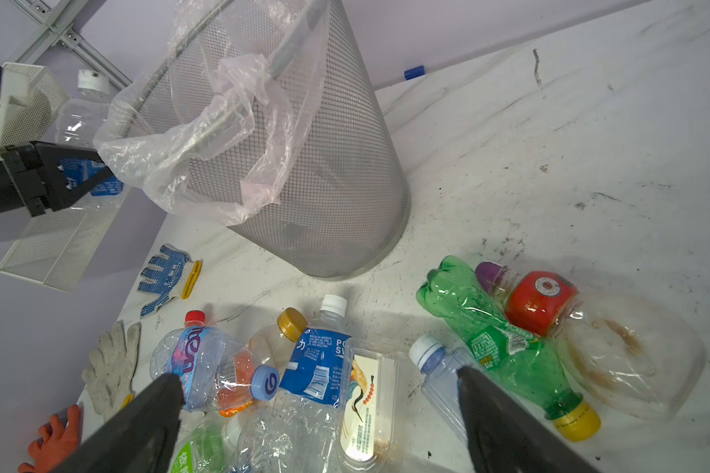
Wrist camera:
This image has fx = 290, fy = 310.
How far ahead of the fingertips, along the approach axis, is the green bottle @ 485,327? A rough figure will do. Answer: 0.14 metres
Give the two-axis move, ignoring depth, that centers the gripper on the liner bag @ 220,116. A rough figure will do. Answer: left: 0.05 metres / up: 0.06 metres
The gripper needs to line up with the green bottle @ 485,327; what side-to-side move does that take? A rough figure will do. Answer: right: 0.16 metres
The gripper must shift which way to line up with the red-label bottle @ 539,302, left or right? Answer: right
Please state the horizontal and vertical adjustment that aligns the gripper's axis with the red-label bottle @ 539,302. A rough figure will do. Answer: right: 0.19 metres / down: 0.08 metres
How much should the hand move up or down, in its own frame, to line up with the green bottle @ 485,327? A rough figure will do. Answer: down: 0.12 metres
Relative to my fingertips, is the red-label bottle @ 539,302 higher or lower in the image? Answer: higher
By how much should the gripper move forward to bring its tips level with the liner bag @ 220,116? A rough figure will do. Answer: 0.12 metres
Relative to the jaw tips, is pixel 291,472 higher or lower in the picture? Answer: lower
